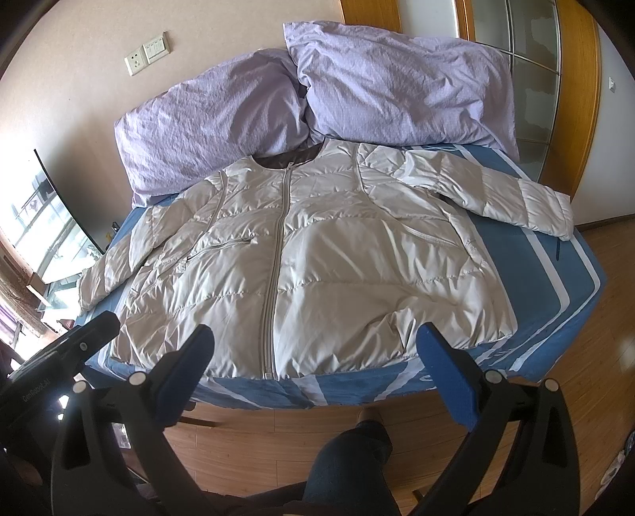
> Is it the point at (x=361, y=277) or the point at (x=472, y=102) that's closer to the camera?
The point at (x=361, y=277), by the look of it.
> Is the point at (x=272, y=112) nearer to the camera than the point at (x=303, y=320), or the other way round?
Going with the point at (x=303, y=320).
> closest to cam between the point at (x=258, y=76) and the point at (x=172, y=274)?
The point at (x=172, y=274) is closest.
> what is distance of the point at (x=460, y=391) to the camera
That's 0.065m.
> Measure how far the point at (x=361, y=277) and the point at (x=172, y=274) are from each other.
~0.292m
